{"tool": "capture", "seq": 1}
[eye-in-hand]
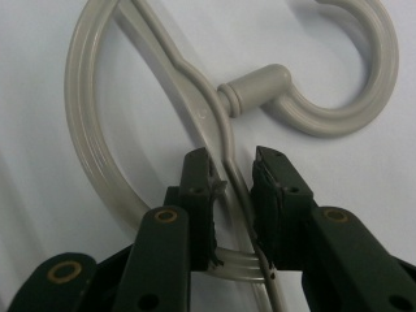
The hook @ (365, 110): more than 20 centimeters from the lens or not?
No.
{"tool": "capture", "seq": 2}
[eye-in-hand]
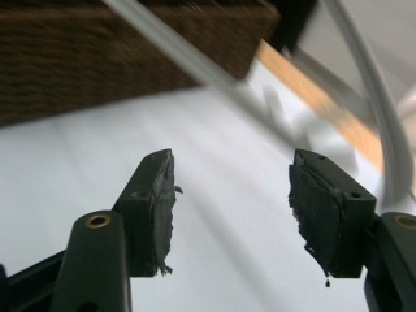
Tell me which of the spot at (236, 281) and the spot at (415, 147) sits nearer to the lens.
The spot at (236, 281).
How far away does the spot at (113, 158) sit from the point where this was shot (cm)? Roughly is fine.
About 31 centimeters.
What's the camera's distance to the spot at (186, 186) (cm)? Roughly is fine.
About 31 centimeters.
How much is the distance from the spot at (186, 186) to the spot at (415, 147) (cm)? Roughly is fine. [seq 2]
About 169 centimeters.
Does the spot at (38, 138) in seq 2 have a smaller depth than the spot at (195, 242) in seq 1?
No.
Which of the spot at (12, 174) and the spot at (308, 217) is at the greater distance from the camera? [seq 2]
The spot at (12, 174).
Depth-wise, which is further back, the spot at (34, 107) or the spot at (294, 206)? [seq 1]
The spot at (34, 107).
